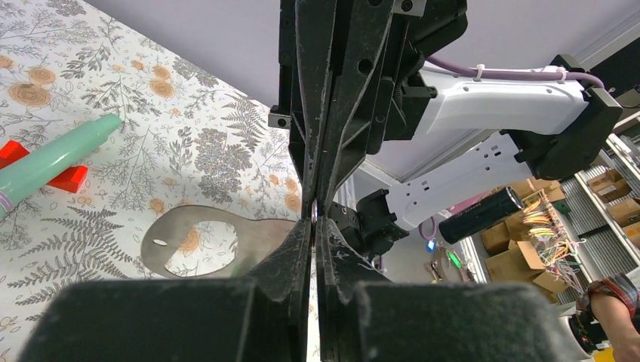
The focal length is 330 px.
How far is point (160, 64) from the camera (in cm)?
58.5
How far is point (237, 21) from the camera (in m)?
0.610
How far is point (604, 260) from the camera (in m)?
3.105
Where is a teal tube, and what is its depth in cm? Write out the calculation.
Position in the image: (36, 169)
Opposite edges: (44, 145), (62, 171)
Span in pixels = √((62 - 44)² + (171 - 145)²) = 32 px
Actual span ≈ 3.3 cm
Distance from the camera = focal length · actual span / span in pixels = 330 · 3.3 / 32 = 34.0 cm
